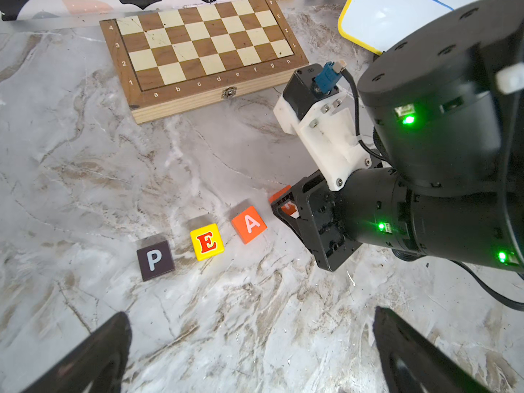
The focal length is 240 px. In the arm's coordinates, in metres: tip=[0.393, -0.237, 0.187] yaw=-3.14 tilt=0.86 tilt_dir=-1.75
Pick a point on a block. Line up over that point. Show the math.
Block: at (207, 241)
Spot straight below the gripper: (220, 299)
Offset right in the picture: about -0.019 m
Offset up in the picture: about 0.052 m
Picture right, in the arm's axes = (cos(yaw), sin(yaw)) = (cos(-3.14), sin(-3.14)) = (-1.000, -0.002)
Picture up, in the arm's axes = (-sin(yaw), cos(yaw)) = (0.002, -1.000)
Move = offset right * picture right + offset up * picture up = -0.019 * (-1.000, -0.002) + 0.052 * (0.002, -1.000) = (0.019, -0.052) m
Goal = tip + move = (0.393, -0.237) + (0.019, -0.052) = (0.412, -0.289) m
Distance to move = sqrt(0.019^2 + (-0.052)^2) = 0.055 m
Already lined up (within 0.02 m)? 0.055 >= 0.02, so no
